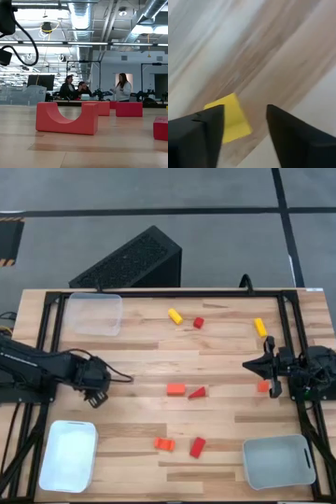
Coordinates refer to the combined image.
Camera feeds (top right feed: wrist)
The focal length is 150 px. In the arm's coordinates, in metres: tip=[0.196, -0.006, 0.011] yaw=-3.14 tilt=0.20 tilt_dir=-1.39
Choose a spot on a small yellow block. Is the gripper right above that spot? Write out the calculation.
Small yellow block: pixel (229, 118)
Spot straight below the gripper: (244, 99)
Error right in the picture ≈ -0.012 m
Error up in the picture ≈ -0.007 m
Picture right, in the arm's axes = (cos(yaw), sin(yaw)) = (cos(-3.14), sin(-3.14)) = (-1.000, -0.002)
Picture up, in the arm's axes = (-sin(yaw), cos(yaw)) = (0.002, -1.000)
Move = error right · picture right + error up · picture up = -0.012 · (-1.000, -0.002) + (-0.007) · (0.002, -1.000) = (0.012, 0.007) m
Target = tip + move = (0.196, -0.006) + (0.012, 0.007) = (0.208, 0.001) m
Distance to move = √(0.012² + 0.007²) = 0.014 m
Lined up (within 0.02 m)? 0.014 < 0.02, so yes
